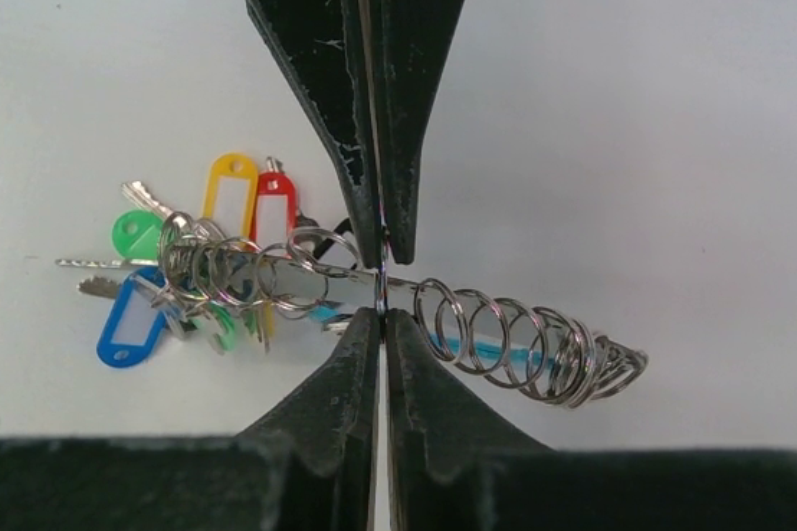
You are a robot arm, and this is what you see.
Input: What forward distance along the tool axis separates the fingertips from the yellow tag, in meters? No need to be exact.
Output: 0.12
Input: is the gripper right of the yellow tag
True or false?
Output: true
